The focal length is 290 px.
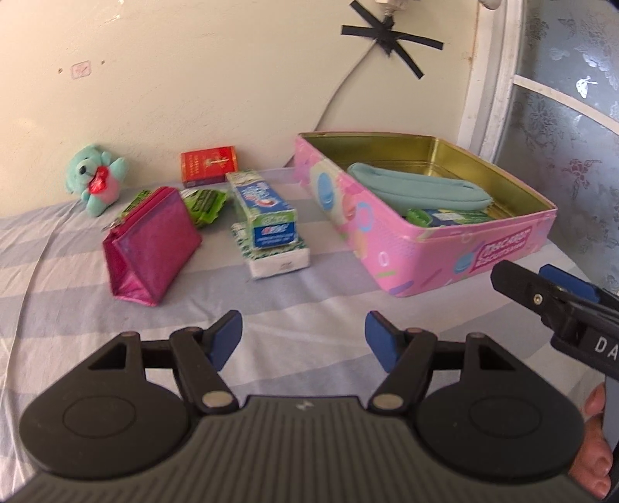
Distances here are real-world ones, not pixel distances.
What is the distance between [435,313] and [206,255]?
0.22 metres

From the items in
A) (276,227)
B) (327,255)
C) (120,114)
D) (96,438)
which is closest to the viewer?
(96,438)

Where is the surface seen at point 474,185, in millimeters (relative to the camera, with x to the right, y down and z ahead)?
(261, -97, 374)

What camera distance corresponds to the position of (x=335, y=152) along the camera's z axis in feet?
1.51

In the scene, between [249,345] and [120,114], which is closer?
[249,345]

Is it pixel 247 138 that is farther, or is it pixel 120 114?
pixel 247 138

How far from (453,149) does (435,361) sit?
504 mm

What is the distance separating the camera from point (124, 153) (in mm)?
368

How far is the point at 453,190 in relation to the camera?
36.0cm

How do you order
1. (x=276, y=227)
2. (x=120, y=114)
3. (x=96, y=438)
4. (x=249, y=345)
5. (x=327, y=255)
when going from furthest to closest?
1. (x=120, y=114)
2. (x=327, y=255)
3. (x=276, y=227)
4. (x=249, y=345)
5. (x=96, y=438)

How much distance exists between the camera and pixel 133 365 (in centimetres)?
6.8

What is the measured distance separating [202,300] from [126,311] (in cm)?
6.9

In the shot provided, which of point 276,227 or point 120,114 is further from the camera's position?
point 120,114

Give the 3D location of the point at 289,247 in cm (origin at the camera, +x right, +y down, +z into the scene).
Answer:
(-1.0, -0.2, 24.7)

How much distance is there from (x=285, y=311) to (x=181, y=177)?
27.7 cm

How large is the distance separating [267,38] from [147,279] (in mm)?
367

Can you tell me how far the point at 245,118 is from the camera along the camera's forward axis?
40.8 centimetres

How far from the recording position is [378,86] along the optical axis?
17.39 inches

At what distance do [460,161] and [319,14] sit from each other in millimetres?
352

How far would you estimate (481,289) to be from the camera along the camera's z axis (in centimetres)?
25.3

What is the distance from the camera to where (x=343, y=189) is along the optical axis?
0.28 m

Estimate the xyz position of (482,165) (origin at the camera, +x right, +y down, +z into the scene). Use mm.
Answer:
(308, -143, 408)

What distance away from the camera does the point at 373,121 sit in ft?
1.58
